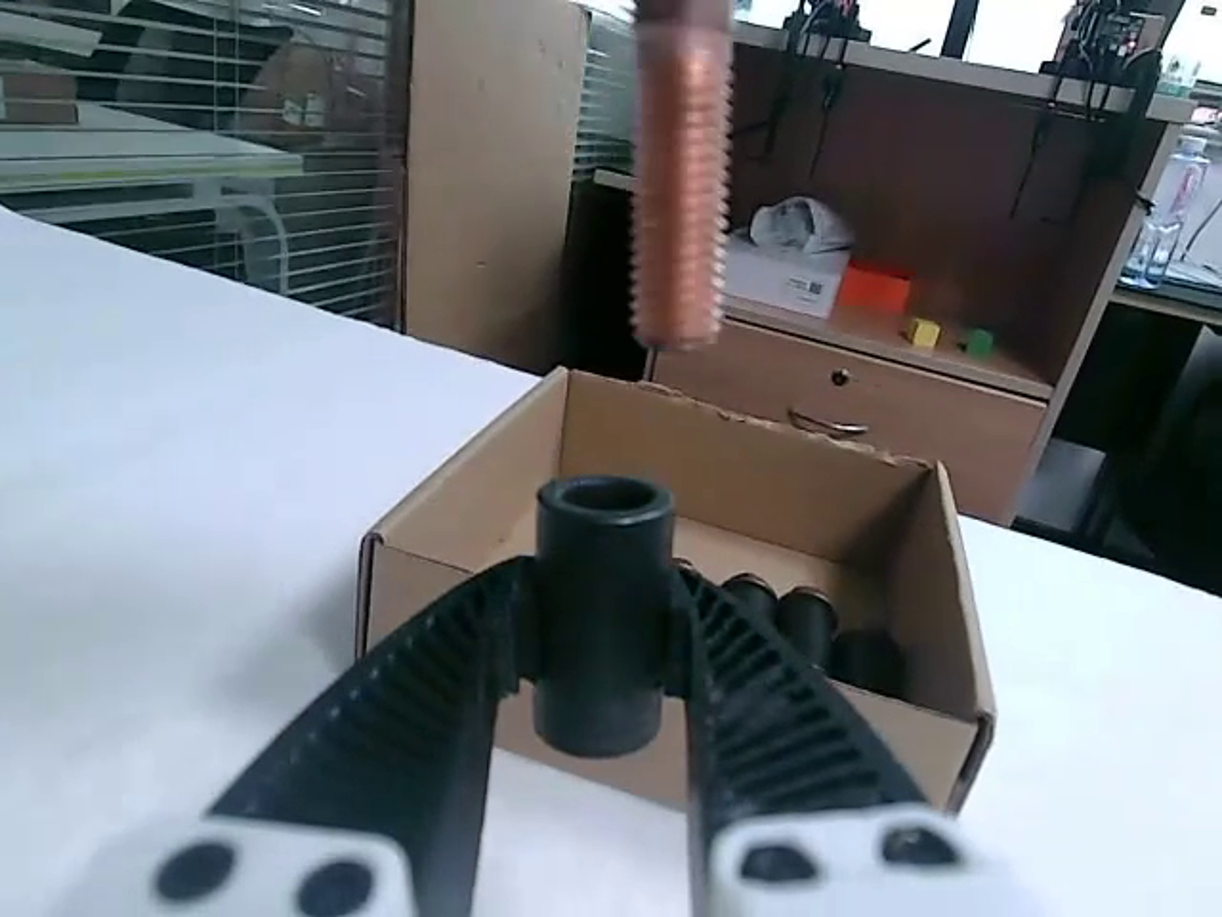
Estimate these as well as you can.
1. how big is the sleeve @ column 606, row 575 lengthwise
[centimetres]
about 4.2 centimetres
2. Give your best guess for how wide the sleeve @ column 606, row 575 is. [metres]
about 0.019 metres
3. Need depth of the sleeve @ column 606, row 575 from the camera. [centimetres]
about 11.9 centimetres
